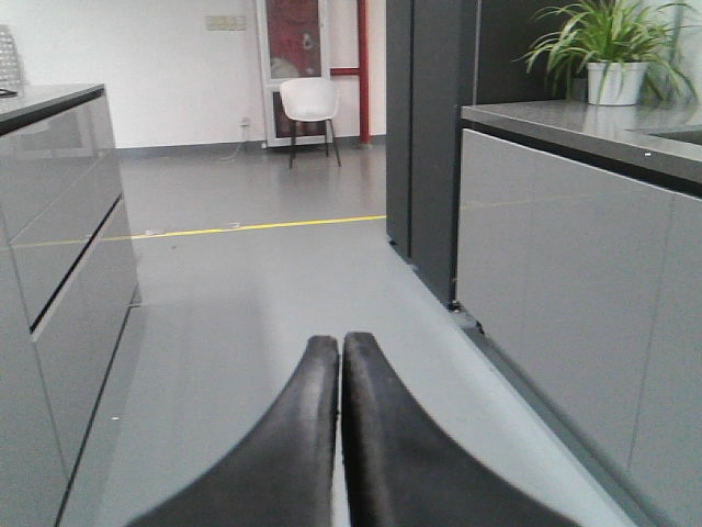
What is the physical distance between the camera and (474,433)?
1497mm

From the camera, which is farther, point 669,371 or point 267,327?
point 267,327

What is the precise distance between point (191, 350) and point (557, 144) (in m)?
1.365

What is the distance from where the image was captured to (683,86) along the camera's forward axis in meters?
1.725

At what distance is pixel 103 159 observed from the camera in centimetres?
183.7

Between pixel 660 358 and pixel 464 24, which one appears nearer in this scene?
pixel 660 358

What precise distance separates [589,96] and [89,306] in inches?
65.65

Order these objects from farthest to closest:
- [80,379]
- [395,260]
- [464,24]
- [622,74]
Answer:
[395,260]
[464,24]
[622,74]
[80,379]

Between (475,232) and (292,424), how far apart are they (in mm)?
1818

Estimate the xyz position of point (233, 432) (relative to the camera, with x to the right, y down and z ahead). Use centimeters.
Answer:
(-28.9, 52.9, 151.1)

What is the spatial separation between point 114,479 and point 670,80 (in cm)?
201.5

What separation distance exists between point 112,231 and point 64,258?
0.578 m

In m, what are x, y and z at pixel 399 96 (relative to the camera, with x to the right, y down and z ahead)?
(0.288, -0.672, 2.506)

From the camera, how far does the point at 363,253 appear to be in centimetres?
279.7

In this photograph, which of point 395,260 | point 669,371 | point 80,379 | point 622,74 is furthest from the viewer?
point 395,260

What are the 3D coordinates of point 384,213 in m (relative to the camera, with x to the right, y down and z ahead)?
(0.302, -0.179, 3.473)

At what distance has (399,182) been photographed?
2632 mm

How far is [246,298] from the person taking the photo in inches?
91.29

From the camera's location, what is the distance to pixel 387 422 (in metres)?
0.084

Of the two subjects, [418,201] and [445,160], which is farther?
[418,201]

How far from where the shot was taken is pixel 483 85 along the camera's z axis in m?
1.902

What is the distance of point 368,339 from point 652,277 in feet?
3.748

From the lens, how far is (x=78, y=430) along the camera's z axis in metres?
1.301
